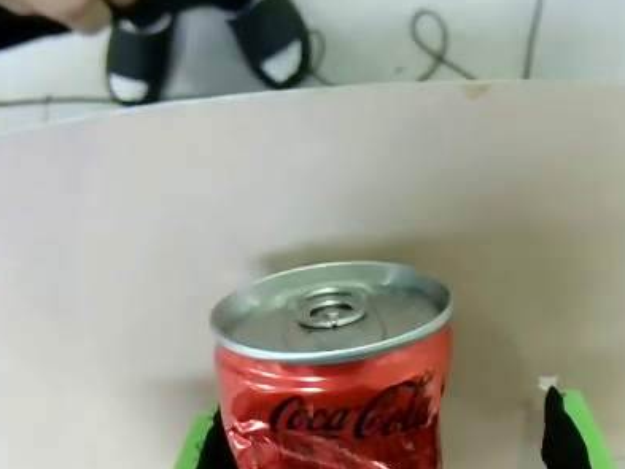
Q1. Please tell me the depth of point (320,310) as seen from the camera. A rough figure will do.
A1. About 5 in.

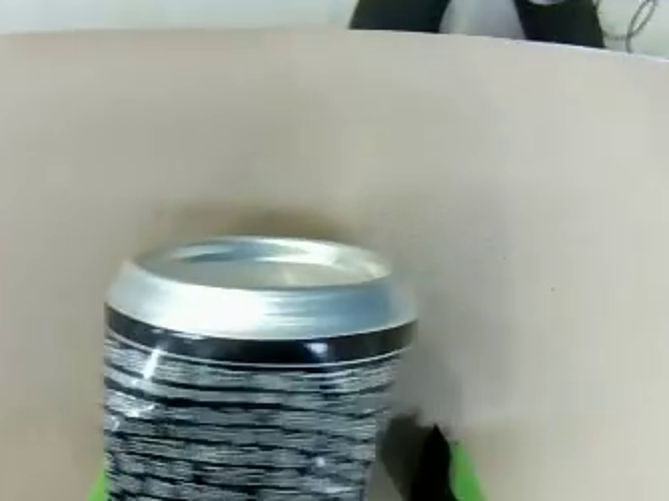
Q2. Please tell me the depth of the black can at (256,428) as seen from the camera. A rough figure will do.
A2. About 4 in.

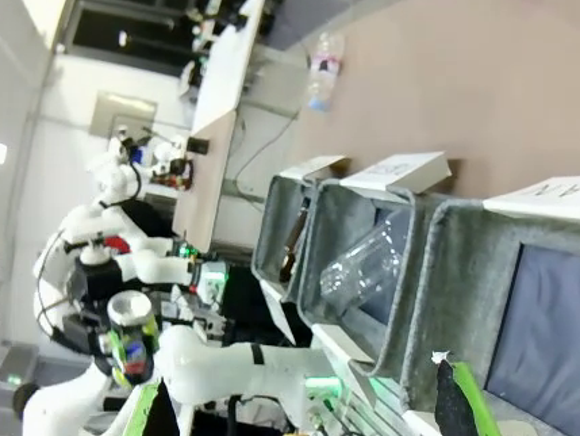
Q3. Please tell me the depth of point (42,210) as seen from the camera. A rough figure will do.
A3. About 193 in.

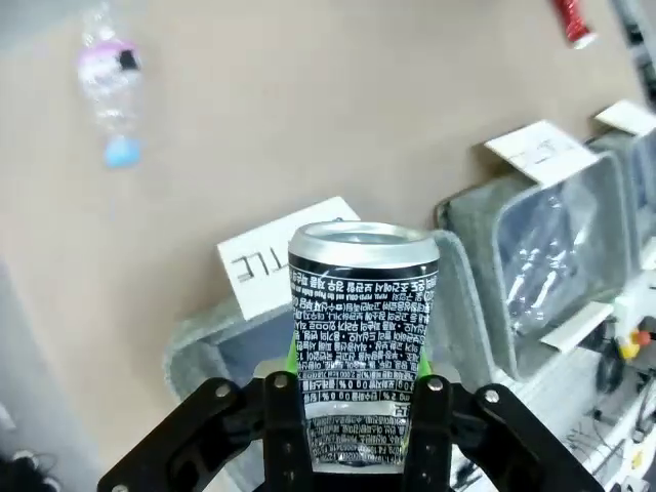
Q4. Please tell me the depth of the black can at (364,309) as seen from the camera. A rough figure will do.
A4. About 4 in.

